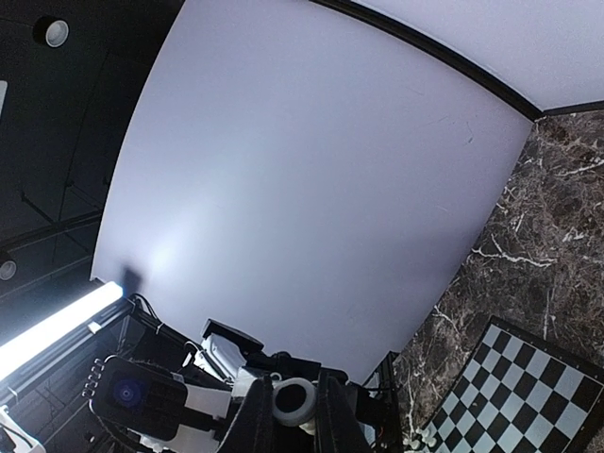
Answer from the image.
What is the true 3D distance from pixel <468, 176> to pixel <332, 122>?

346 millimeters.

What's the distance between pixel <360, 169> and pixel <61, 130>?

3166 millimeters.

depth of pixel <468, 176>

679 millimeters.

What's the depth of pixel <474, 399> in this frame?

379 millimeters.

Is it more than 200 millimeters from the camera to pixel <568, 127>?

Yes.

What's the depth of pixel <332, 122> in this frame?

710 millimeters.

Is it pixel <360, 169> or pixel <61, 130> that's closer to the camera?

Pixel <360, 169>.

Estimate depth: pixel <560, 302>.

329 millimeters.

